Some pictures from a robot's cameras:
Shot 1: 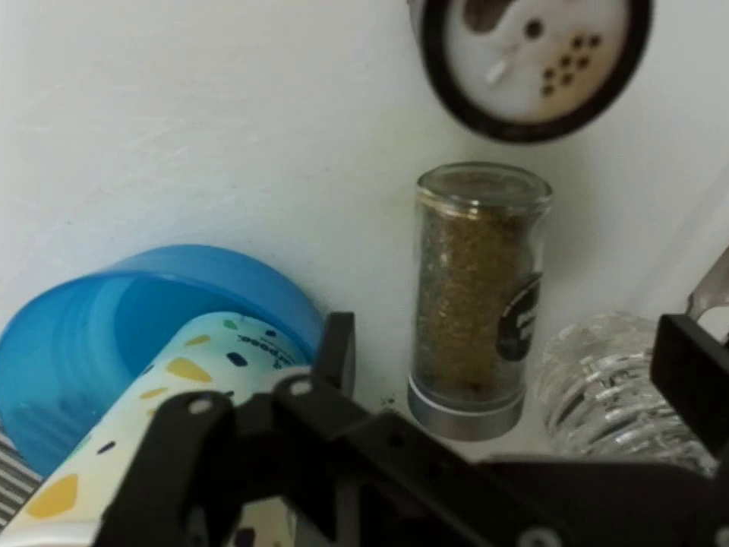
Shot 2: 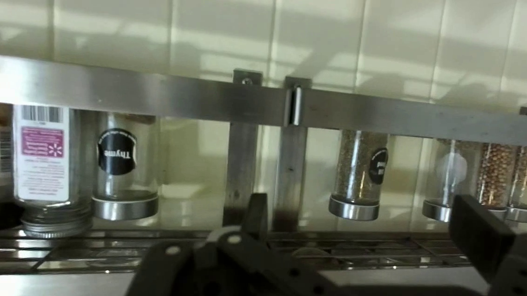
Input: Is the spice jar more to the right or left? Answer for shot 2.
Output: Right.
